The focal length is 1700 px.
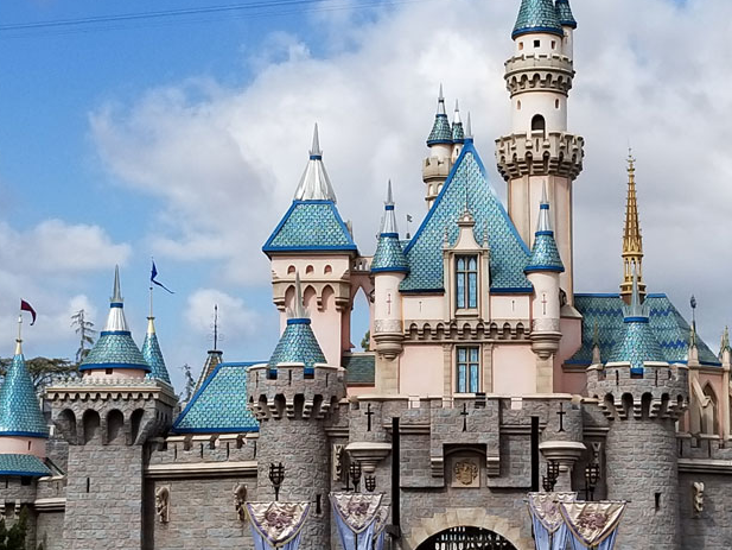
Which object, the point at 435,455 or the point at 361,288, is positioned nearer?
the point at 435,455

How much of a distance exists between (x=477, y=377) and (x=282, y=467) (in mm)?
5486

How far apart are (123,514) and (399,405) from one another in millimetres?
7492

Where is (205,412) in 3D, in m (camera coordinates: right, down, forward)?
(-4.21, 3.62, 45.02)

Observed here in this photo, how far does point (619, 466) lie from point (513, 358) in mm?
4146

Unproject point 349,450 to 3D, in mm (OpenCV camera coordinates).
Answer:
(-386, 4091, 39721)

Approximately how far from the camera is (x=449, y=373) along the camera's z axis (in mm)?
42017

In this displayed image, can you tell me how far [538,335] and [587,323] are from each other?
3799mm

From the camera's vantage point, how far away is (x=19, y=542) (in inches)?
1708

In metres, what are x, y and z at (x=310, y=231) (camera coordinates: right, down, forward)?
(-1.50, -1.18, 46.03)

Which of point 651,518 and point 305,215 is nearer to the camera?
point 651,518

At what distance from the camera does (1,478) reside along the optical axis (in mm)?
45127

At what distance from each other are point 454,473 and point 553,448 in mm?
2477

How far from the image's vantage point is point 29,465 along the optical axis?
45385 millimetres

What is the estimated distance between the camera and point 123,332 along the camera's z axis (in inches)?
1740

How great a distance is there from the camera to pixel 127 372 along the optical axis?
43075 millimetres

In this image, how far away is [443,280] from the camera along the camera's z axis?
42.5 metres

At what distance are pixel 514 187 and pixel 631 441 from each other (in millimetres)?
9388

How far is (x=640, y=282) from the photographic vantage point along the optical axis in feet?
188

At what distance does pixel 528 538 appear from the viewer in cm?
3918

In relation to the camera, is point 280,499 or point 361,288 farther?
point 361,288
